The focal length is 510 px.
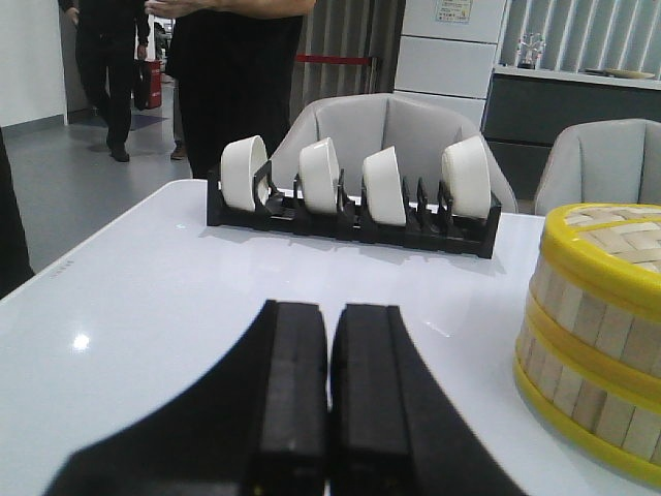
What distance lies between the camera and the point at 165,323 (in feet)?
1.565

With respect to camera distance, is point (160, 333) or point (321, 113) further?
point (321, 113)

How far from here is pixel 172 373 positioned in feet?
1.352

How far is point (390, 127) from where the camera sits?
3.447 feet

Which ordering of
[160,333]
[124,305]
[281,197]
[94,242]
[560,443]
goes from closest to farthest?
[560,443] < [160,333] < [124,305] < [94,242] < [281,197]

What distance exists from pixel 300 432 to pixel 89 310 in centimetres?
47.4

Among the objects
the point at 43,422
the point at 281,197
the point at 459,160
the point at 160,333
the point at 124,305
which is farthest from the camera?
the point at 281,197

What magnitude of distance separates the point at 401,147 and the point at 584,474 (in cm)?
76.7

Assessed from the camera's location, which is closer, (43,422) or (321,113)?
(43,422)

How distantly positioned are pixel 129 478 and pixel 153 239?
63.3 cm

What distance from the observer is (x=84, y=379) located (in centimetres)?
39.6

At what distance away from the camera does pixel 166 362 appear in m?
0.424

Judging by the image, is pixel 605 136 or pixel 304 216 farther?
pixel 605 136

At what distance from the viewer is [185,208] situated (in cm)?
78.3

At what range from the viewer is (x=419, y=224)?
74.3 cm

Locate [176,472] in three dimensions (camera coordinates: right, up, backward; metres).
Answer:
(-0.019, -0.030, -0.063)

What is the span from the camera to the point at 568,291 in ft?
1.223

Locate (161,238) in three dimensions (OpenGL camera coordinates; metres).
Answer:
(-0.222, -0.017, -0.665)

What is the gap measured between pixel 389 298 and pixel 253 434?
0.505m

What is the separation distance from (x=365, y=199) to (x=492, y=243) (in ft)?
0.610

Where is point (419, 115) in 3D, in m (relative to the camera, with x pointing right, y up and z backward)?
(0.180, 0.223, -1.032)

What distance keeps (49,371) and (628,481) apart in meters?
0.433

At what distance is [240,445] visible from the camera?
6.9cm
